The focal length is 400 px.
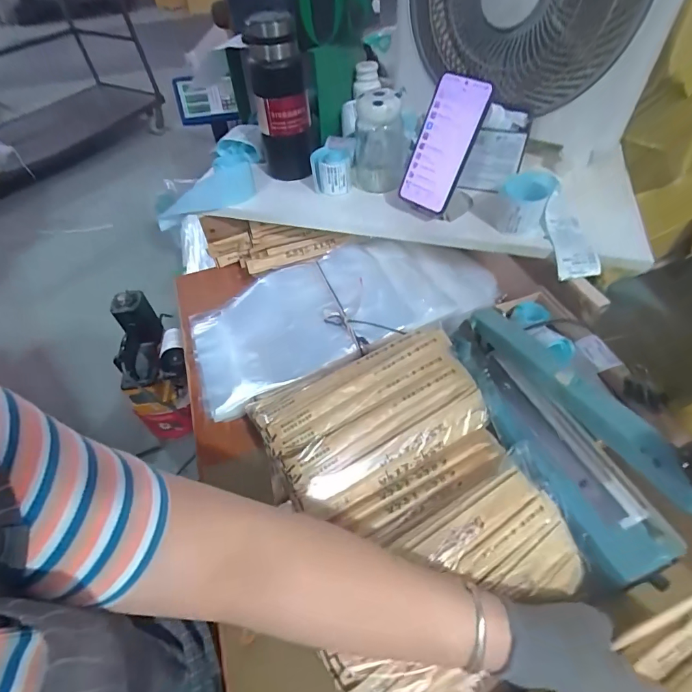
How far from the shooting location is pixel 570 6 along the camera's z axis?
1.731 ft

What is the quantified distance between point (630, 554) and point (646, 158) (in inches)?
40.83

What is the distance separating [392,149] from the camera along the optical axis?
0.629 m

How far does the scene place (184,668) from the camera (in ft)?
1.257

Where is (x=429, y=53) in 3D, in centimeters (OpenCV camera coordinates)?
(13.5, -47.4, 65.6)

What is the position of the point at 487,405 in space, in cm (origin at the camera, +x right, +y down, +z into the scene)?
(16.2, 6.7, 46.1)

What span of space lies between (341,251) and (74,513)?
20.30 inches

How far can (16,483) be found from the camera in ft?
0.587

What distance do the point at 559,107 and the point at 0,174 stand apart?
216.2cm

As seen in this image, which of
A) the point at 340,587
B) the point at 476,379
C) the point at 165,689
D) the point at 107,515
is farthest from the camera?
the point at 476,379

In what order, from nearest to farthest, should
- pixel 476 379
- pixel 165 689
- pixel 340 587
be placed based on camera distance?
pixel 340 587, pixel 165 689, pixel 476 379

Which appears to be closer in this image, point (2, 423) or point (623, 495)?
point (2, 423)

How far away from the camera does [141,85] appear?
2238mm

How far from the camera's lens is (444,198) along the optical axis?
1.785 ft

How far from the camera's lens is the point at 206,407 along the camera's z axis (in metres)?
0.546

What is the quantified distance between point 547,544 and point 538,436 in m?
0.104

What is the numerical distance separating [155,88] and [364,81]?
204.0 cm

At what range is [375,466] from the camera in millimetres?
418

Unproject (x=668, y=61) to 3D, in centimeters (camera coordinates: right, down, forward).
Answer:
(61.9, -54.6, 77.6)

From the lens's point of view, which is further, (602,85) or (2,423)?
(602,85)

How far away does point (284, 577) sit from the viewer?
27.1cm

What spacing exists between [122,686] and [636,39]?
31.75 inches

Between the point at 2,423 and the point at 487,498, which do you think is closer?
the point at 2,423
